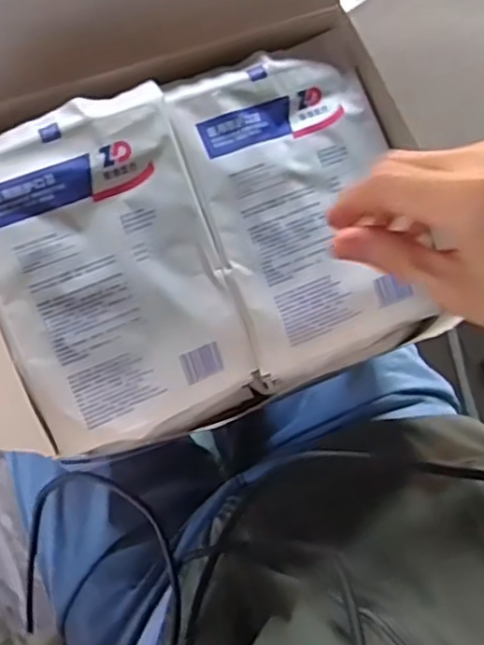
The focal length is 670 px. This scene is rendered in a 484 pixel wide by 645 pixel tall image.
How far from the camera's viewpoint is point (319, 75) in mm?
403

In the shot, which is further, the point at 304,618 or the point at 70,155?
the point at 70,155

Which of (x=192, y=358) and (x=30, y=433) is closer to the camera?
(x=30, y=433)

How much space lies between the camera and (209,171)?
1.246 feet

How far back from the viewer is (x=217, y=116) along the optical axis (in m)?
0.385

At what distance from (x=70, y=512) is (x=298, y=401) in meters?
0.194

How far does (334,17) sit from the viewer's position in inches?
15.62

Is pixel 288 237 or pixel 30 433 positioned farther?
pixel 288 237

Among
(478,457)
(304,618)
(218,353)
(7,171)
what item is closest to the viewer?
(304,618)

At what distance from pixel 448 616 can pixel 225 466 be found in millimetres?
337

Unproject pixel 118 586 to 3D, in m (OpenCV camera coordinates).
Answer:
(-0.087, 0.185, 0.467)

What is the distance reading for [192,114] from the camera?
38.0 cm

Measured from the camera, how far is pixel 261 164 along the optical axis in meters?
0.389

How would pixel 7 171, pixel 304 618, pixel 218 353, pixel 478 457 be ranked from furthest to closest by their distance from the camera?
pixel 478 457
pixel 218 353
pixel 7 171
pixel 304 618

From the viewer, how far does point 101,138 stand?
360 mm

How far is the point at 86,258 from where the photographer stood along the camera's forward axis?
363mm

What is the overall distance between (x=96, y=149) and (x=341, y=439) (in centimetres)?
27.0

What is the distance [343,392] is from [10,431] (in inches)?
11.27

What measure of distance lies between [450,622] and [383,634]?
2.9 centimetres

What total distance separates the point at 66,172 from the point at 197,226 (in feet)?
0.254

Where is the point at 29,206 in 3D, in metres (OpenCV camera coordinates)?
(-0.114, -0.062, 0.353)

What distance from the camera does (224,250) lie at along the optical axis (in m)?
0.385

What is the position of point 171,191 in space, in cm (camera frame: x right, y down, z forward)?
(-4.0, -7.4, 37.5)
